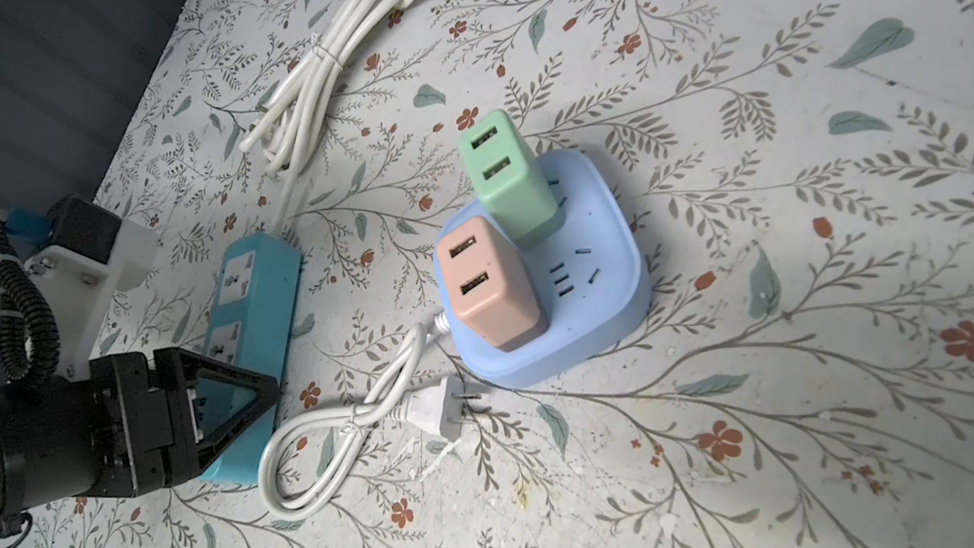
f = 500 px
How wide do my fingers need to spread to hold the green plug at x=512, y=191? Roughly is fine. 3cm.
Give the depth of the green plug at x=512, y=191 relative to the camera. Roughly is fine. 21cm.
